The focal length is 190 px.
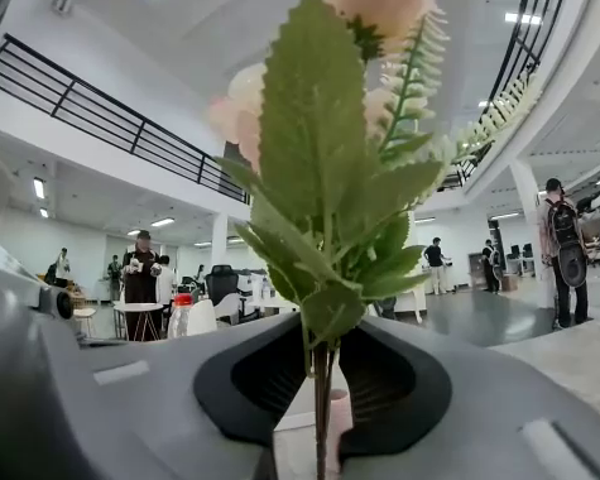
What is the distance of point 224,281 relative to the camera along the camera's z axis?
2942mm

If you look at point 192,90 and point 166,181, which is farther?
point 192,90

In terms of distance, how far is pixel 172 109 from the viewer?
4102 millimetres

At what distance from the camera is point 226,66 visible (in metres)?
3.656

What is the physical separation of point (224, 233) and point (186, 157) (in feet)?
6.105

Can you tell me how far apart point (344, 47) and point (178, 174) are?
4353 millimetres

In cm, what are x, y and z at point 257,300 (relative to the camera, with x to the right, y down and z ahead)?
(-37.8, 52.0, 165.1)

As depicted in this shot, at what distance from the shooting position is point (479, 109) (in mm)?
3575

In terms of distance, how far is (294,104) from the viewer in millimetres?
68

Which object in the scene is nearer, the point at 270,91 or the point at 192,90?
the point at 270,91

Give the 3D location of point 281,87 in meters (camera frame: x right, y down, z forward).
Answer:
(-0.010, -0.063, 0.067)

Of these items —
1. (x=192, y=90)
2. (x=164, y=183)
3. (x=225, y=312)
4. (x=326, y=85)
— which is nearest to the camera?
(x=326, y=85)

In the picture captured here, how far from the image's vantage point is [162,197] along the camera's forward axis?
11.458 ft

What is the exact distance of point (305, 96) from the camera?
0.067 meters

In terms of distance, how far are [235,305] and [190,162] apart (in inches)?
134.27

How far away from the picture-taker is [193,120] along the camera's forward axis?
4.265 m

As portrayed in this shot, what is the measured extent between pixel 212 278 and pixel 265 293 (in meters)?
1.580
